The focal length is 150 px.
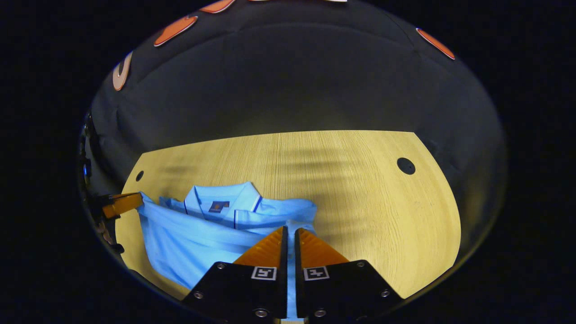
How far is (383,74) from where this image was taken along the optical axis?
0.585 feet

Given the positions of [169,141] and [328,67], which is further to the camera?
[169,141]

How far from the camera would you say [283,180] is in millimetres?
266

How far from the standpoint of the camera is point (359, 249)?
0.16 m

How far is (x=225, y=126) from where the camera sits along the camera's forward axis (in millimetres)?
327

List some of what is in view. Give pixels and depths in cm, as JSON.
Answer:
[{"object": "table", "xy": [360, 194], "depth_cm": 22.8}, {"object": "collar", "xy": [220, 204], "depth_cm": 23.6}, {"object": "light blue polo shirt", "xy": [198, 234], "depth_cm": 17.5}]

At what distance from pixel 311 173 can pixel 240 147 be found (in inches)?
7.39

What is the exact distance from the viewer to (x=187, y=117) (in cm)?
28.4

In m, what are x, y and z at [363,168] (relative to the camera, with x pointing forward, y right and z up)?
(0.266, 0.152, -0.006)

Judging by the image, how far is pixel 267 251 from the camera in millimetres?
94

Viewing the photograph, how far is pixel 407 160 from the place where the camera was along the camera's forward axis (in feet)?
0.87

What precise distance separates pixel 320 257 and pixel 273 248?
0.126 feet

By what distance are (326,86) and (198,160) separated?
360 millimetres

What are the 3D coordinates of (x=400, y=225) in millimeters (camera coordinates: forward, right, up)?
(172, 191, -116)

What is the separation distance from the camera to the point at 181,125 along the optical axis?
305 mm

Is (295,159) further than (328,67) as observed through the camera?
Yes

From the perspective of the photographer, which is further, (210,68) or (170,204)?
(170,204)

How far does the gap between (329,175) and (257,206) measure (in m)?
0.14
